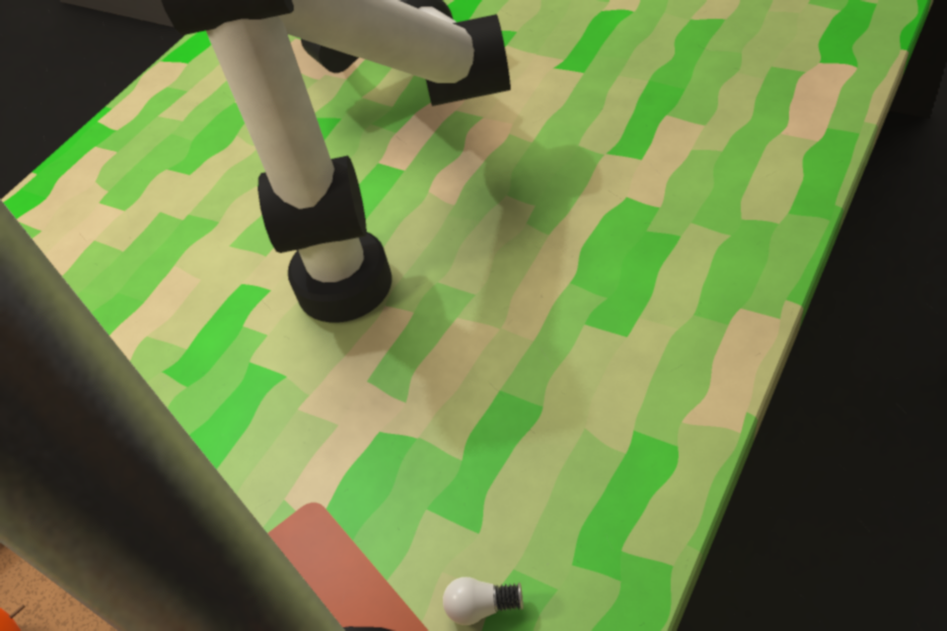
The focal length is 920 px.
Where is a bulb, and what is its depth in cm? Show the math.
Pixel: (478, 599)
Edge pixels: (443, 600), (522, 600)
Apparent size = 522 - 443 = 79 px
Actual size: about 4.9 cm
Depth = focal length * actual size / apparent size = 920 * 4.9 / 79 = 57.1 cm
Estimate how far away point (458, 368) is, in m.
0.71
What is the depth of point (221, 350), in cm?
75.6
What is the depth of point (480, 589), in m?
0.57
